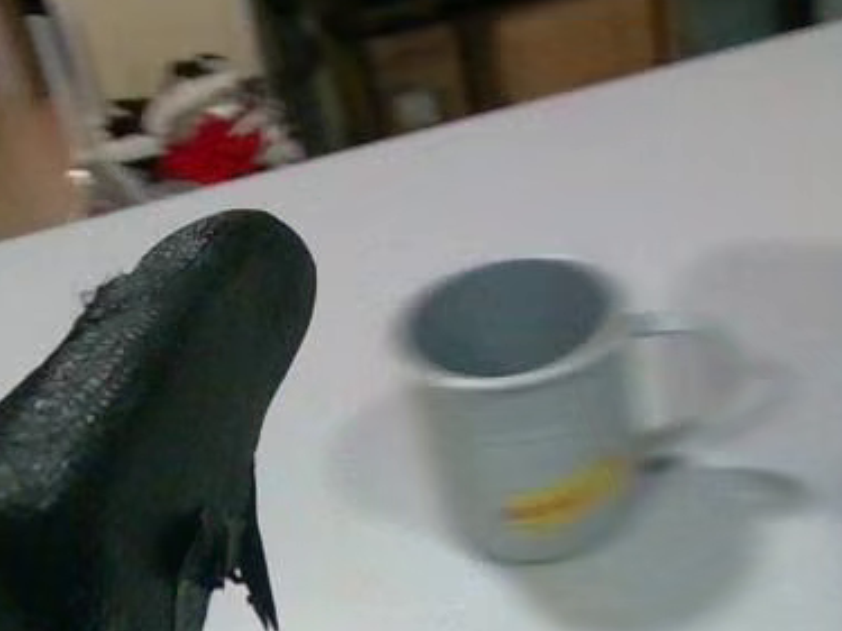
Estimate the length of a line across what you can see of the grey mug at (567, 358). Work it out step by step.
Actual span ≈ 9.7 cm
Endpoints: (540, 258), (614, 529)
Span in the image = sqrt((614 - 540)^2 + (529 - 258)^2) = 281 px
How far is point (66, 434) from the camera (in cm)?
6.2
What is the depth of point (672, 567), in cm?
29.6
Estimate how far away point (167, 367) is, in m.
0.069
